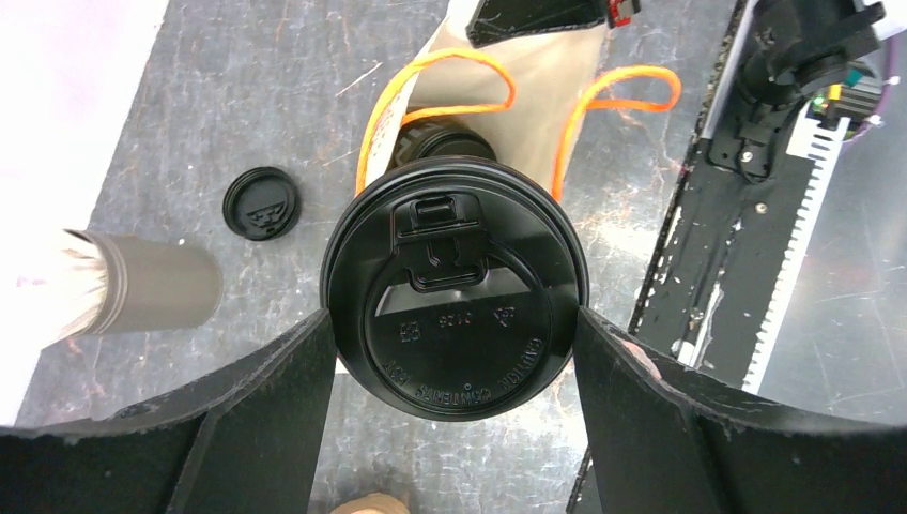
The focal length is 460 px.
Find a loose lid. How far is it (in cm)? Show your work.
Position in the image: (259, 205)
Edges: (223, 204), (301, 204)
Size in pixels = 301 − 223 = 78 px
Real size ≈ 9.6 cm
Depth = focal length × real size ÷ size in pixels = 460 × 9.6 ÷ 78 = 56.6 cm
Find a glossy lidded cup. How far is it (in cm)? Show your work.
Position in the image: (460, 354)
Edges: (412, 415), (492, 161)
Size in pixels = √((492 − 412)² + (415 − 161)²) = 266 px
Real size ≈ 8.6 cm
Depth = focal length × real size ÷ size in pixels = 460 × 8.6 ÷ 266 = 14.9 cm
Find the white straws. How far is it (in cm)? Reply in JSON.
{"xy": [68, 290], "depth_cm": 39.2}
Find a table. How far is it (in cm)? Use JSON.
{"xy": [267, 96], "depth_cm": 59.0}
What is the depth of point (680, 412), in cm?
7.4
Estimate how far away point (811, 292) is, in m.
0.456
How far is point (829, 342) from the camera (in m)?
0.449
